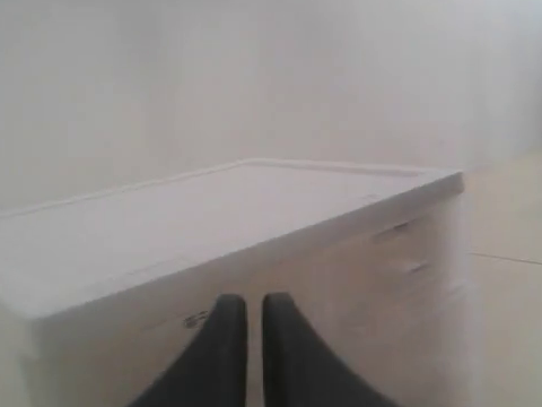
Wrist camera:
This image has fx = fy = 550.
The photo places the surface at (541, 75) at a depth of 137 cm.
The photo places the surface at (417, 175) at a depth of 42 cm.
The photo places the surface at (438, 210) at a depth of 41 cm.
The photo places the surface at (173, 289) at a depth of 26 cm.
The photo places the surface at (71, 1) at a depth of 53 cm.
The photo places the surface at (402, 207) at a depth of 38 cm.
